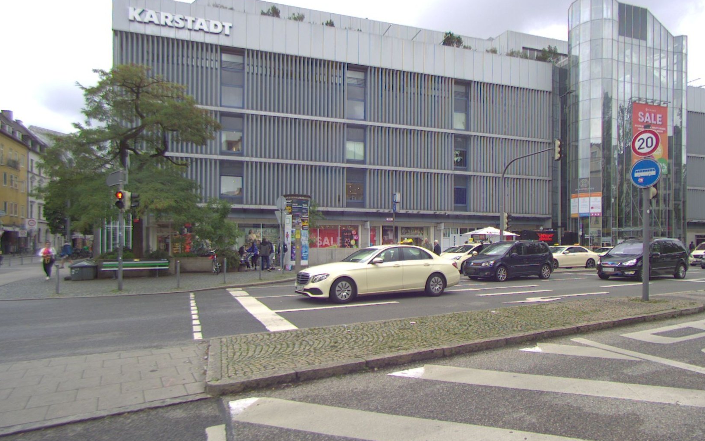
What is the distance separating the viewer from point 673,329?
6.73 metres

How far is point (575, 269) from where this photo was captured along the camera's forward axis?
2262 cm

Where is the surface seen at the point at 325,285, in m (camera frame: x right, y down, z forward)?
(-0.69, 1.60, 10.89)

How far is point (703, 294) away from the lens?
35.0 feet

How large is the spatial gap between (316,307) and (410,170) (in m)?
33.6

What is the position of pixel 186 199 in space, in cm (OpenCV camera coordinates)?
(-710, -83, 1842)

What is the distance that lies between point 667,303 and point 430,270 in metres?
5.50

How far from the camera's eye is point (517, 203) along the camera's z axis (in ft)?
148

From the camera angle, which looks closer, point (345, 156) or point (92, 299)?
point (92, 299)

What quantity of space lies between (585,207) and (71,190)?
42.2 metres

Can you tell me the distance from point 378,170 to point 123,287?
29691 millimetres

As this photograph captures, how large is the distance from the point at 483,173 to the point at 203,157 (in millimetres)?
27554

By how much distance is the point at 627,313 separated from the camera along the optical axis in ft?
24.1

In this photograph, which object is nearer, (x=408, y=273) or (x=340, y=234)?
(x=408, y=273)

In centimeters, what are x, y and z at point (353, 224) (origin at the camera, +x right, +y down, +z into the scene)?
(14, 48, 4934)

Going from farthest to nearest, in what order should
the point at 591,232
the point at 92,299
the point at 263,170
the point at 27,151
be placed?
the point at 27,151
the point at 591,232
the point at 263,170
the point at 92,299

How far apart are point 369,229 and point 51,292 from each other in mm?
32120

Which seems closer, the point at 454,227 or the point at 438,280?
the point at 438,280

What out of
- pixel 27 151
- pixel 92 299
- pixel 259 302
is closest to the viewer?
pixel 259 302

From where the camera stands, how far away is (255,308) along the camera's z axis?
952cm

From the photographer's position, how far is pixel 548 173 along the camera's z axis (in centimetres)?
4641

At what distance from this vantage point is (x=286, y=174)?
127ft

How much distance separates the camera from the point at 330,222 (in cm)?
4107
